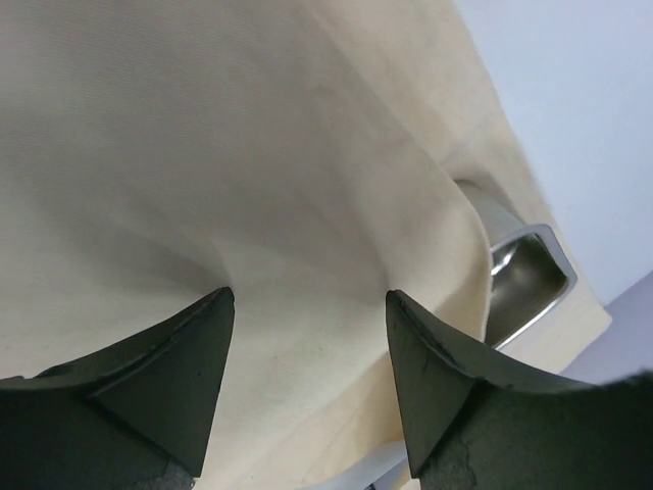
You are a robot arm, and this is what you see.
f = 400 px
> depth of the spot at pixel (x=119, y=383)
About 6.7 cm.
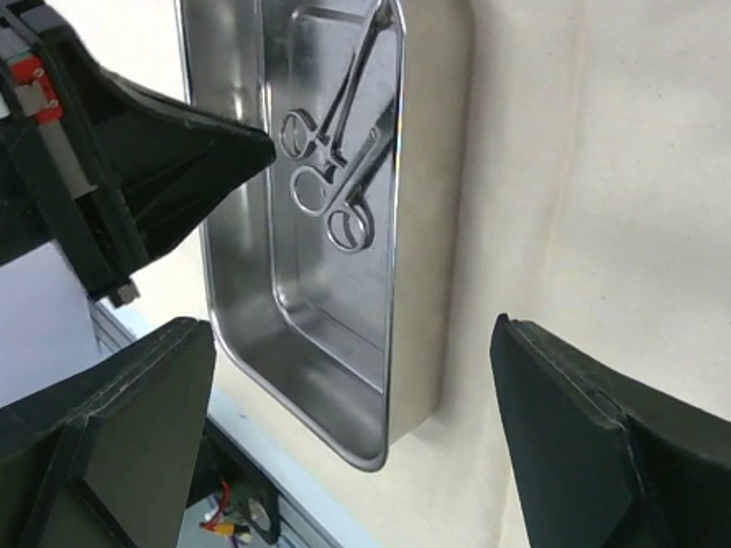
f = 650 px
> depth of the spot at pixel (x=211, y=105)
About 34.8 cm.
